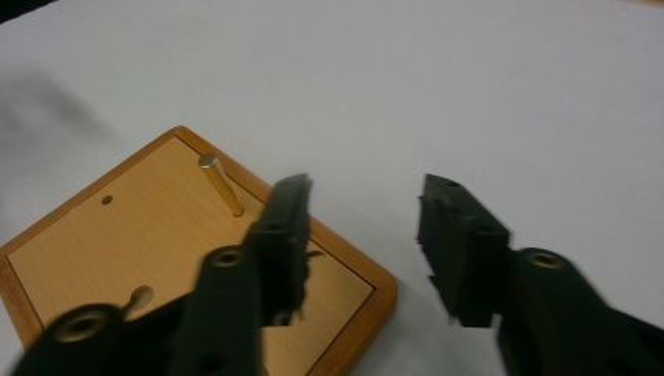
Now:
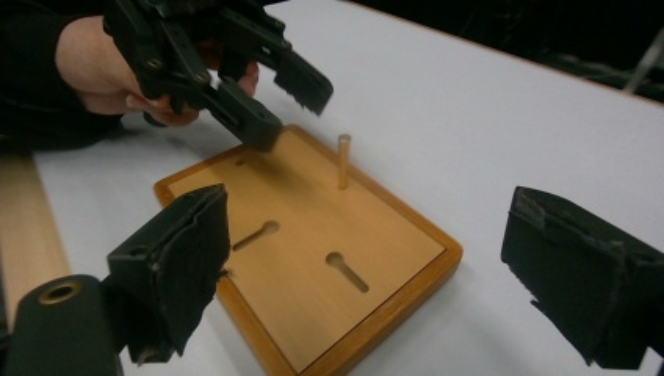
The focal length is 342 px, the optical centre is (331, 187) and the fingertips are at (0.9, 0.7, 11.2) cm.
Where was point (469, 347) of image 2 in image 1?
out of view
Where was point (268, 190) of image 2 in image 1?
[141, 237]
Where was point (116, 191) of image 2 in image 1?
out of view
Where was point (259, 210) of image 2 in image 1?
[128, 273]
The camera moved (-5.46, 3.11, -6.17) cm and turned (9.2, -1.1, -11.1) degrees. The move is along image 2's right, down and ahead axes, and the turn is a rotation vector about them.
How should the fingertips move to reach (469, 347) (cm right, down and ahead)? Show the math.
Same point in image 1: out of view, so can't triangulate
Estimated depth ≈ 17.3 cm
Right of the camera = (x - centre x) · depth / focal length = (469 - 331) · 17.3 / 342 = 7.0 cm
Down from the camera = (y - centre y) · depth / focal length = (347 - 187) · 17.3 / 342 = 8.1 cm
Offset = (right, down, depth) - fingertips = (7.0, 8.1, 17.3) - (0.9, 0.7, 11.2) = (6.1, 7.4, 6.1) cm
Between the fingers? no
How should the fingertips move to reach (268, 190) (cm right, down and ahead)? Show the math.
Same point in image 1: (141, 237)
Lens distortion: small
Without the rotation = (141, 237) rotated by (-9.2, 1.1, 11.1) degrees = (133, 255)
Disparity in x = 133 - 268 = -135 px
Pixels from centre = 133 - 331 = -198 px
Depth = (focal length · move right - pixels from centre · move ahead) / disparity = (342 · (-5.46) - (-198) · (-6.17)) / (-135) = (-1867.32 - 1221.66) / (-135) = -3088.98 / (-135) = 22.9 cm
Right of the camera = (x - centre x) · depth / focal length = (268 - 331) · 22.9 / 342 = -4.2 cm
Down from the camera = (y - centre y) · depth / focal length = (190 - 187) · 22.9 / 342 = 0.2 cm
Offset = (right, down, depth) - fingertips = (-4.2, 0.2, 22.9) - (0.9, 0.7, 11.2) = (-5.1, -0.5, 11.7) cm
Between the fingers? no
